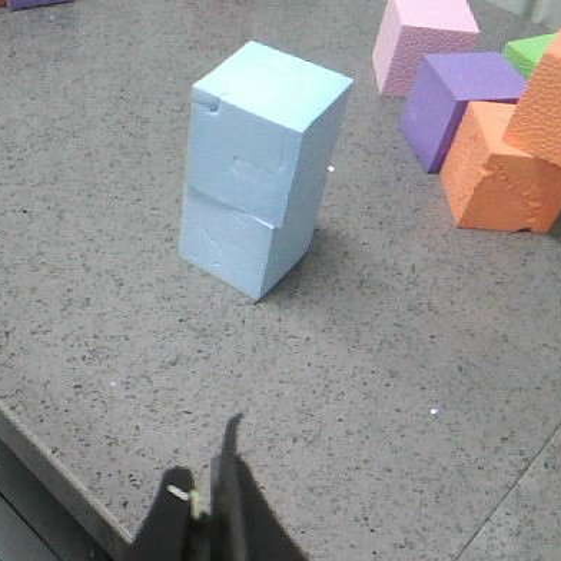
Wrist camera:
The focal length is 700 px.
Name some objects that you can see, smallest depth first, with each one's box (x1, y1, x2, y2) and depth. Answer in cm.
light blue block: [180, 43, 352, 299]; 33.4 cm
purple block: [401, 53, 527, 173]; 48.3 cm
green block: [504, 33, 557, 79]; 51.2 cm
pink block: [372, 0, 479, 97]; 53.2 cm

